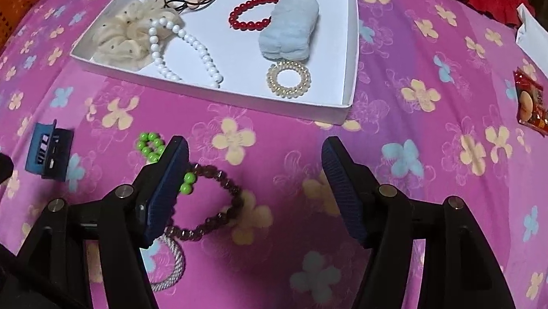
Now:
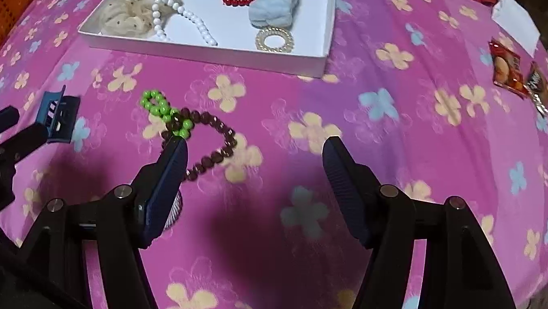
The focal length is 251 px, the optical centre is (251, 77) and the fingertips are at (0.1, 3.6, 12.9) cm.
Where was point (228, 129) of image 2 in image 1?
[235, 186]
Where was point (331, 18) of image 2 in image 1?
[354, 55]
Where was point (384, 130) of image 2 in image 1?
[407, 189]
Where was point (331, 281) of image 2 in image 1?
out of view
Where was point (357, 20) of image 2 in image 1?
[380, 50]
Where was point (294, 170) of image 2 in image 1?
[307, 233]
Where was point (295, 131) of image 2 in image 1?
[310, 191]
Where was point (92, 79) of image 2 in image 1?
[86, 110]
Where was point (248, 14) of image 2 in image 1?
[258, 43]
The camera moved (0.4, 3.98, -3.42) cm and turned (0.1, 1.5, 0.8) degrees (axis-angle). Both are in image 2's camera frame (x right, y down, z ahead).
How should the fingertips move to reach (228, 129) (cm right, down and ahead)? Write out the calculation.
In image 1: (235, 186)
Lens distortion: too large to triangulate
Depth ≈ 21.4 cm
Right of the camera = (x - centre x) × depth / focal length = (228 - 251) × 21.4 / 251 = -2.0 cm
Down from the camera = (y - centre y) × depth / focal length = (129 - 77) × 21.4 / 251 = 4.4 cm
From the fingertips = (right, down, depth) - fingertips = (-2.0, 4.4, 21.4) - (0.1, 3.6, 12.9) = (-2.1, 0.8, 8.5) cm
Would closing now pinch that exact spot? no
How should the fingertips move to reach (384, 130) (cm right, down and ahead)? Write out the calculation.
In image 1: (407, 189)
Lens distortion: too large to triangulate
Depth ≈ 19.1 cm
Right of the camera ≈ 11.5 cm
Down from the camera ≈ 4.6 cm
From the fingertips = (right, down, depth) - fingertips = (11.5, 4.6, 19.1) - (0.1, 3.6, 12.9) = (11.4, 1.0, 6.2) cm
Would closing now pinch that exact spot? no
